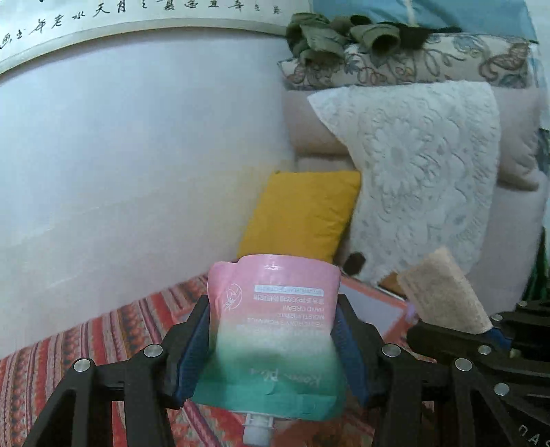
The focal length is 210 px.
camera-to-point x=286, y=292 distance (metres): 0.093
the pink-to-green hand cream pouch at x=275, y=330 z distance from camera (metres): 0.084
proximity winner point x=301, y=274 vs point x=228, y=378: point x=228, y=378
